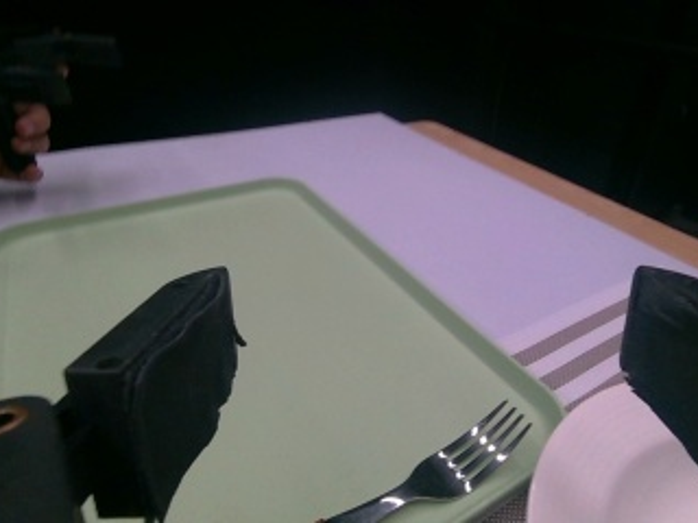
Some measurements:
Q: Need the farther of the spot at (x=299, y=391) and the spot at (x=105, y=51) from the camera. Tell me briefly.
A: The spot at (x=105, y=51), by depth.
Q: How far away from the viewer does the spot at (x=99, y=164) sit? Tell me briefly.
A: 567 millimeters, roughly.
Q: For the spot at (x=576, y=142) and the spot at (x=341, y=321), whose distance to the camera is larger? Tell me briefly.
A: The spot at (x=576, y=142) is farther.
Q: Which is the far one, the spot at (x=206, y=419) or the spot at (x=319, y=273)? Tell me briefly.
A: The spot at (x=319, y=273) is deeper.
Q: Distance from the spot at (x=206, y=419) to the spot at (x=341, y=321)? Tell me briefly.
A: About 243 millimeters apart.
